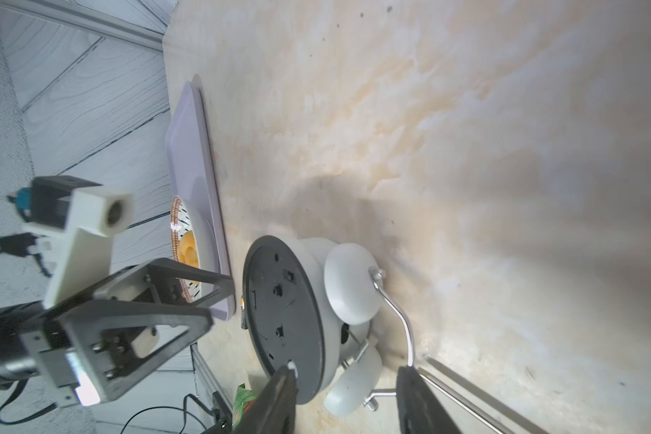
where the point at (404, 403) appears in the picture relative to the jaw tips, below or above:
Below.
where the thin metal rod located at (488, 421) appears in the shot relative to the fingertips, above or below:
Below.
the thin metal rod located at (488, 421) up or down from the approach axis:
Down.
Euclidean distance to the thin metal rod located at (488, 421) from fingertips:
10 centimetres.
